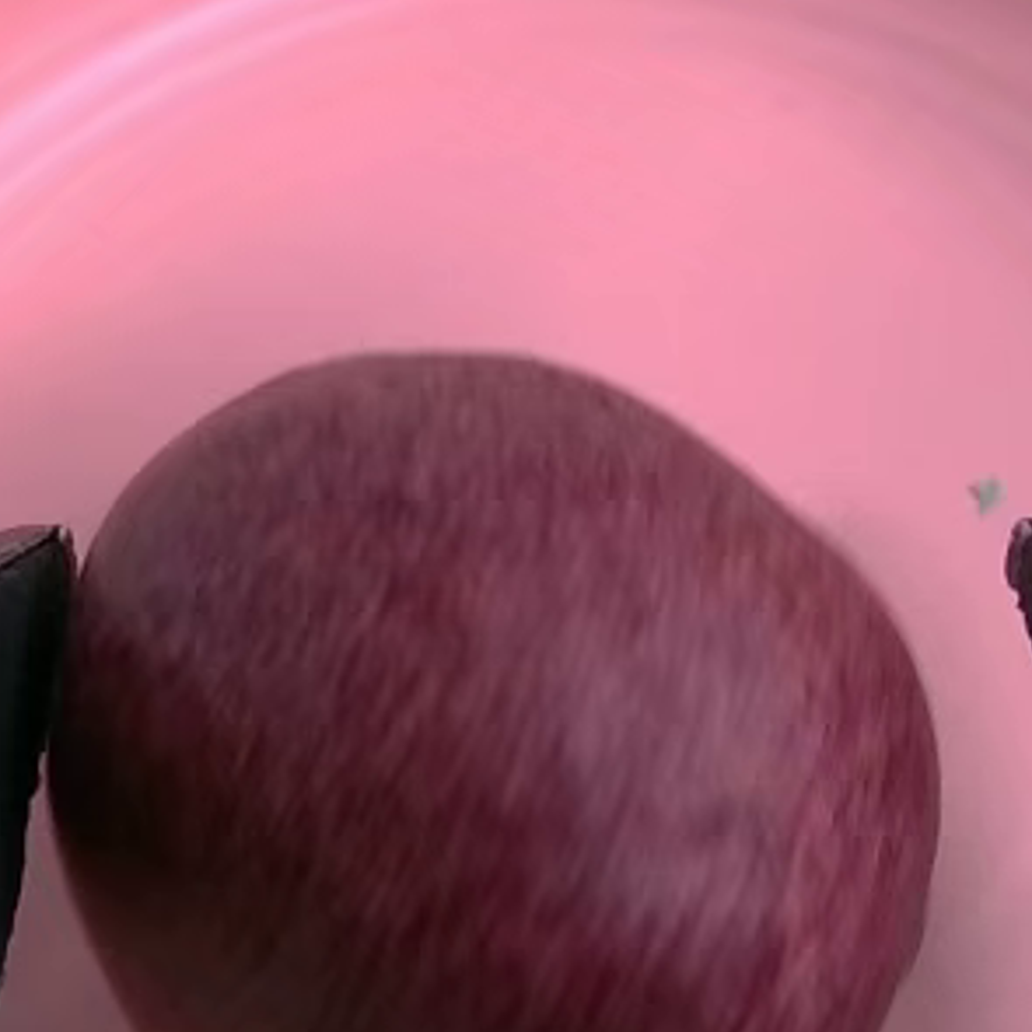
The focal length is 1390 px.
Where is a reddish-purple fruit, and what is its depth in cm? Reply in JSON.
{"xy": [495, 774], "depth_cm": 7.4}
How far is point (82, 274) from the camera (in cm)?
16.7
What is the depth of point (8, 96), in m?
0.177
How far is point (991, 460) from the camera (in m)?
0.135
